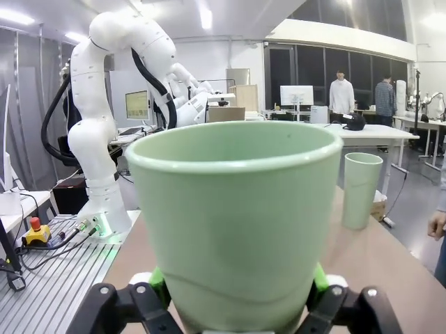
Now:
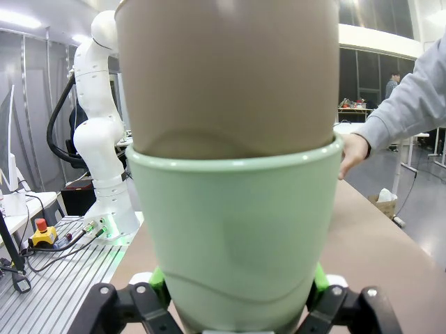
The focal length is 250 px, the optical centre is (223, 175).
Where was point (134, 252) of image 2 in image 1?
[128, 251]
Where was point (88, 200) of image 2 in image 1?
[81, 198]
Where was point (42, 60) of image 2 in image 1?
[35, 58]
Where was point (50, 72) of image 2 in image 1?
[43, 69]
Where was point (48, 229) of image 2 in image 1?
[41, 227]
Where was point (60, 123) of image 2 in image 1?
[53, 121]
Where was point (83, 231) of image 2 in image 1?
[77, 229]
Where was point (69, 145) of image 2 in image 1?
[62, 144]
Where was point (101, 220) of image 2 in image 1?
[94, 219]
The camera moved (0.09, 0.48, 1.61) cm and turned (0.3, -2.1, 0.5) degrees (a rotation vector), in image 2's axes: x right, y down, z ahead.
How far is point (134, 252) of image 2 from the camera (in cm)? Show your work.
In image 1: (128, 251)
Lens distortion: too large to triangulate
Estimated depth: about 48.0 cm
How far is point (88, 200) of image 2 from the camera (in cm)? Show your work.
In image 1: (81, 198)
Lens distortion: too large to triangulate
Estimated depth: about 209.3 cm
